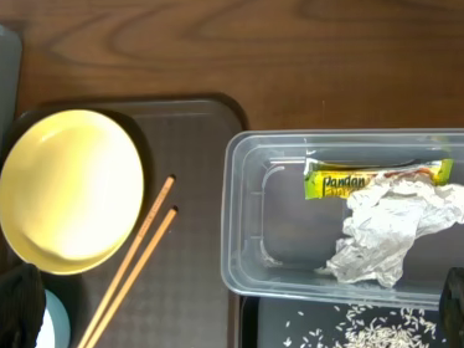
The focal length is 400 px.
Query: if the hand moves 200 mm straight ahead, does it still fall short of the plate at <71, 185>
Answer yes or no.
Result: yes
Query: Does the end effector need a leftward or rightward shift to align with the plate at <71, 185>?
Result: left
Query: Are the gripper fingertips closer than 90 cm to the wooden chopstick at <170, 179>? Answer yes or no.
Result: yes
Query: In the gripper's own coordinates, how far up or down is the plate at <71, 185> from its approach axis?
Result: 162 mm down
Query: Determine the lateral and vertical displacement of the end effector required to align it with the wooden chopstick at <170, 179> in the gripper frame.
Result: 77 mm left / 143 mm down
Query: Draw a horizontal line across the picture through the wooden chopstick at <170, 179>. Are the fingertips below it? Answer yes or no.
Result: yes
